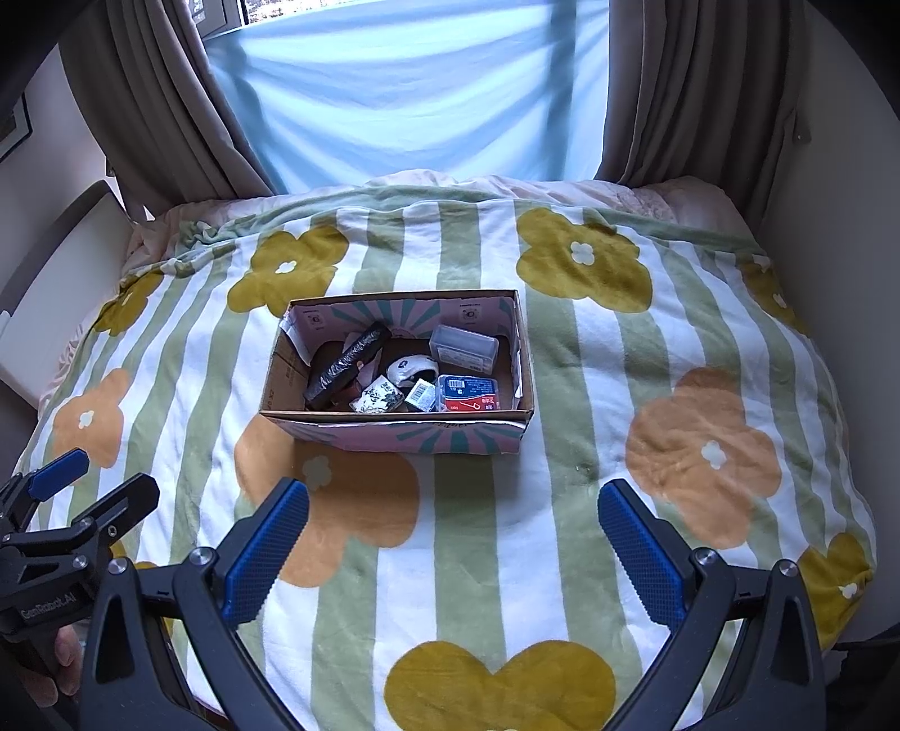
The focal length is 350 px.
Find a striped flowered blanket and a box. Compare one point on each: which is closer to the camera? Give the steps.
Striped flowered blanket: at (457, 592), depth ≈ 33.7 cm
Box: at (314, 331), depth ≈ 48.9 cm
Compare the depths: 33.7 < 48.9
Answer: striped flowered blanket
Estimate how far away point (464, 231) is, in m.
0.617
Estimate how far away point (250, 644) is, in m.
0.274
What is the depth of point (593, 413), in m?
0.439
